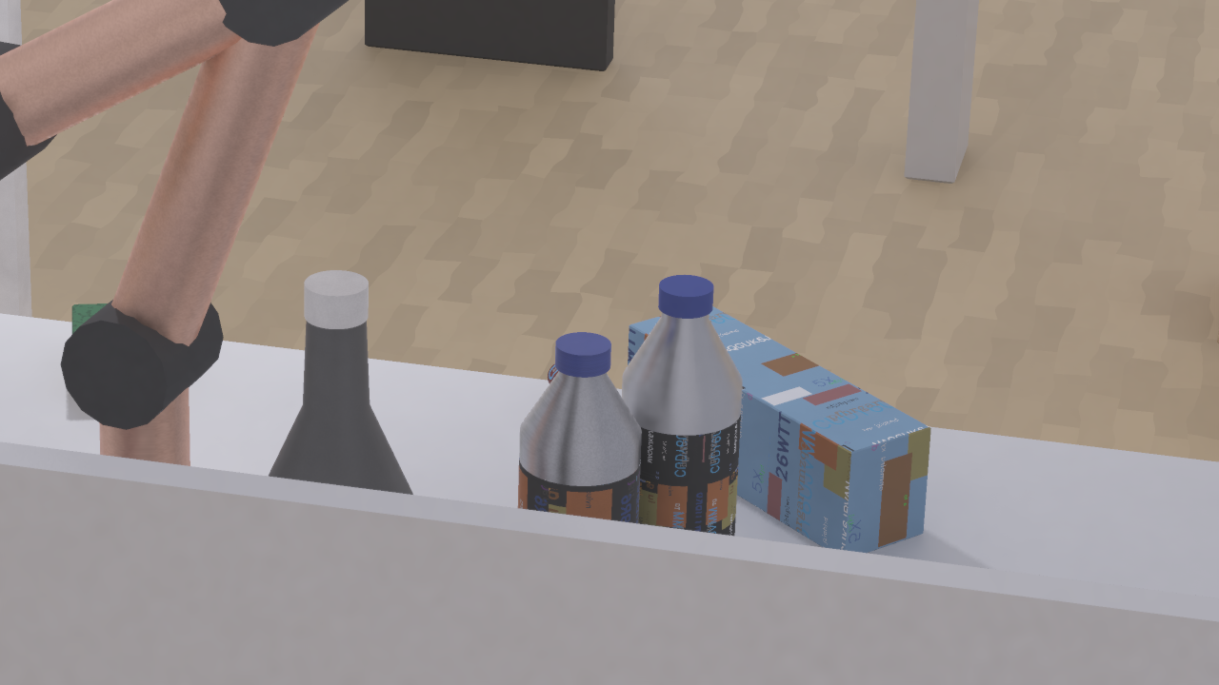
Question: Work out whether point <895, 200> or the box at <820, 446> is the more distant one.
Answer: point <895, 200>

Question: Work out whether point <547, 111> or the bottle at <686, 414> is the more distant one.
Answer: point <547, 111>

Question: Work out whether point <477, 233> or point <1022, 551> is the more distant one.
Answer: point <477, 233>

